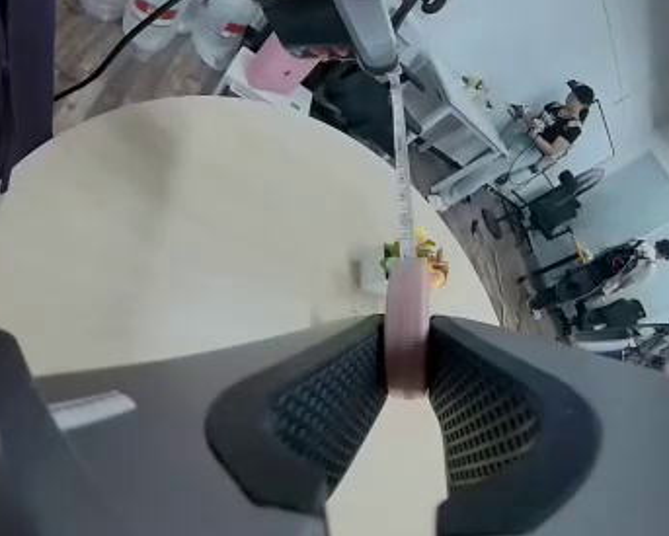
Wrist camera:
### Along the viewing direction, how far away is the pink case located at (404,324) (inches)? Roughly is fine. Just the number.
4

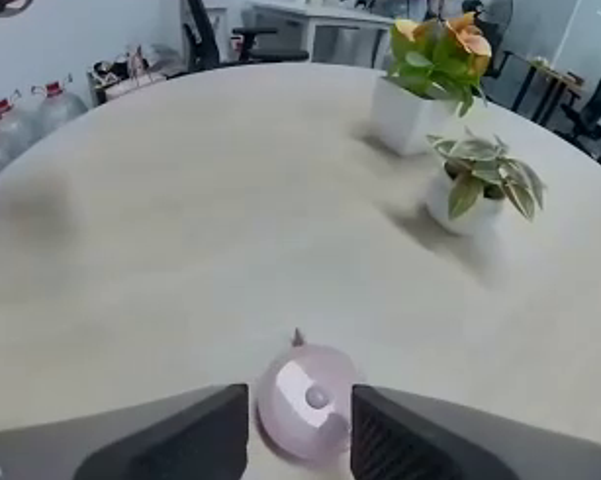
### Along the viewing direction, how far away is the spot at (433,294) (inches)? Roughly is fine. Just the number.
7

